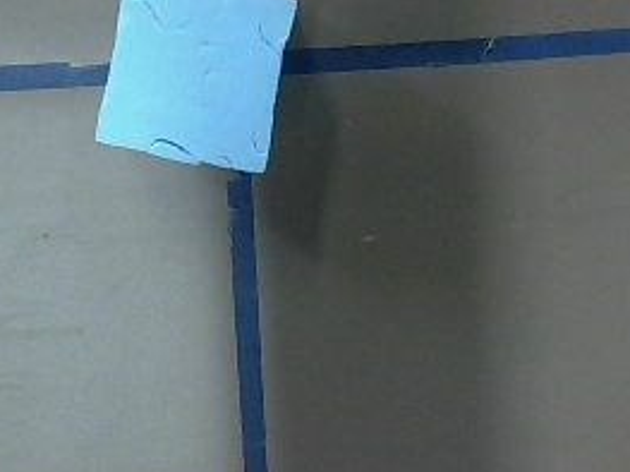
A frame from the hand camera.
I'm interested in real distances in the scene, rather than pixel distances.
Going straight from the spot at (243, 65) to the spot at (183, 92) covers 2.2 cm.
Between the spot at (49, 339) and the spot at (183, 92), the greater distance from the camera belongs to the spot at (49, 339).
Between the spot at (568, 101) and the spot at (343, 420), the distance is 16.0 cm.
Taking depth into account, the spot at (89, 226) and the spot at (39, 101) are 5.4 cm apart.
The camera sees the spot at (89, 226) at a depth of 44.2 cm.
